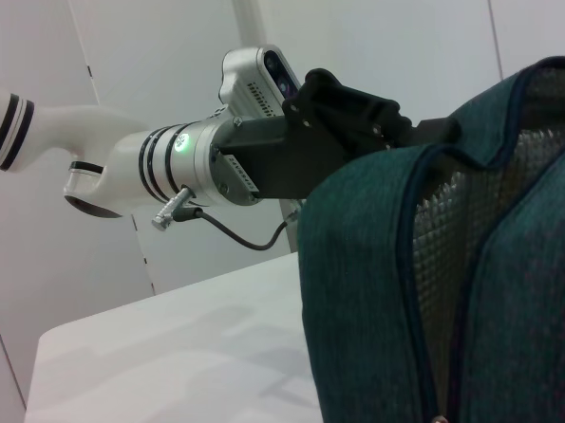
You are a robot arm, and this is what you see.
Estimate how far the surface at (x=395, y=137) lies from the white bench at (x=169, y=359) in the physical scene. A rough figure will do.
36 cm

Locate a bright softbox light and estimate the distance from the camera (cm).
This photo doesn't show any bright softbox light.

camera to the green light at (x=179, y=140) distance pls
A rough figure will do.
36 cm

